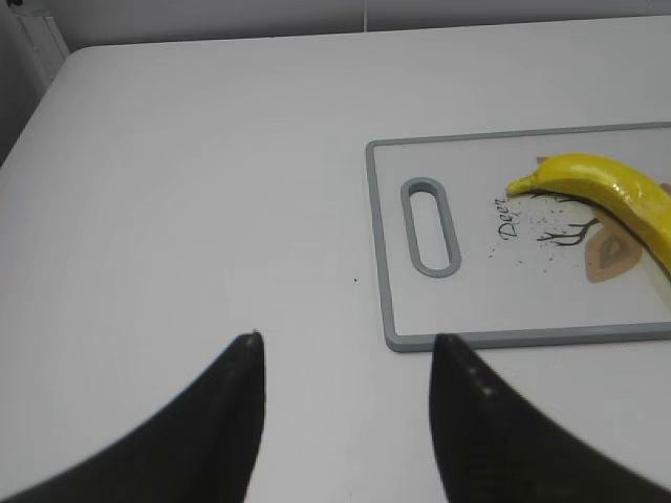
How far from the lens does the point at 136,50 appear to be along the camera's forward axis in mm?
670

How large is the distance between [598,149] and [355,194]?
235 millimetres

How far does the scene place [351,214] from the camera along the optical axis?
1.515 ft

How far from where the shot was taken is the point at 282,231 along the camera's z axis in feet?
1.490

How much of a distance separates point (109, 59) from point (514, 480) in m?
0.719

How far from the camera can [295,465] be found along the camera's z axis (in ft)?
1.072

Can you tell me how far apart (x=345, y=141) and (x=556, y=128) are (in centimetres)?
20.9

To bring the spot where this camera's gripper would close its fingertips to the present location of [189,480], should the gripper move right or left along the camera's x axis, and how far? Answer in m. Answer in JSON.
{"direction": "left", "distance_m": 0.021}

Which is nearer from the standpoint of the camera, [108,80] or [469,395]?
[469,395]

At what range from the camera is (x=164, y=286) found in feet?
1.388

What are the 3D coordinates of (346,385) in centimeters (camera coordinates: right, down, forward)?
(0.6, 10.4, 35.9)

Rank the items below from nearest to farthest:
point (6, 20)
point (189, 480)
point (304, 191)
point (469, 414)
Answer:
point (189, 480) < point (469, 414) < point (304, 191) < point (6, 20)

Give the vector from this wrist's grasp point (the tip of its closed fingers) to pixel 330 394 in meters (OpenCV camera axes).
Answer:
(-0.007, 0.077, 0.235)

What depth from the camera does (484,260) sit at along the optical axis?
41.6cm

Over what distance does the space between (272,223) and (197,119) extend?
0.184 m

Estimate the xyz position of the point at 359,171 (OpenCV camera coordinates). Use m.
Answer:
(0.020, -0.063, 0.497)

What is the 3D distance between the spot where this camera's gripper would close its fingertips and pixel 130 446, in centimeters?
5.6

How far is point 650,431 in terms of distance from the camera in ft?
1.075

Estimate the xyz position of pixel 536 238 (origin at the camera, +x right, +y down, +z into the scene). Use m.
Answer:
(0.164, 0.001, 0.427)

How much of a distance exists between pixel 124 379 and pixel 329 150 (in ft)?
0.924

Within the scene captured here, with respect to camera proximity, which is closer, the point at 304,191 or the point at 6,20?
the point at 304,191

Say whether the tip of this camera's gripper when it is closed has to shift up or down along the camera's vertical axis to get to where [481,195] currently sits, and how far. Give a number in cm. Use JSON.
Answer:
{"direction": "up", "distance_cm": 6.9}

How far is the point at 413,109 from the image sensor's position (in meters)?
0.555

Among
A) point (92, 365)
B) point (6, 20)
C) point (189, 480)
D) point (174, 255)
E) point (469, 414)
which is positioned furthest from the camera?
point (6, 20)

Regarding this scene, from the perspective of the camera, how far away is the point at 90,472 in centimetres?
6.7

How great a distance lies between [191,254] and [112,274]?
0.066 meters
